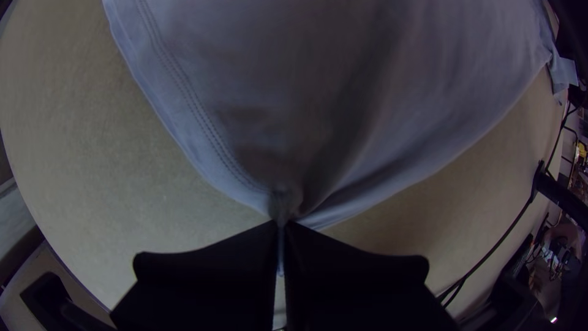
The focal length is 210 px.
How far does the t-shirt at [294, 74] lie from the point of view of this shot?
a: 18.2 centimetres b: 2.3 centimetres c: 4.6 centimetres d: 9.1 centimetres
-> d
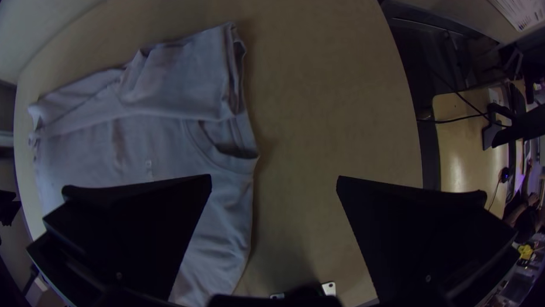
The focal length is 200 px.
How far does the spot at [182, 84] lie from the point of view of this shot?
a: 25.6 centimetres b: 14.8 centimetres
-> a
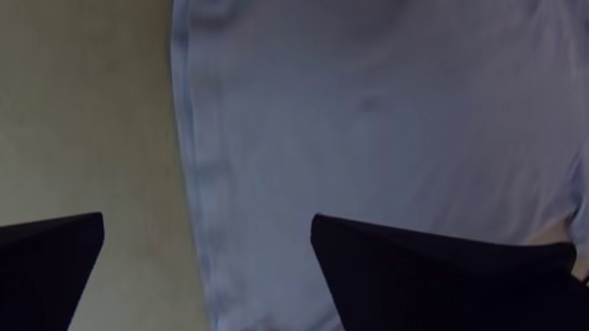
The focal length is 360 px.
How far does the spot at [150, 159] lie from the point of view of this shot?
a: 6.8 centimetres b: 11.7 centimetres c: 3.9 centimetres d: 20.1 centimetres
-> d
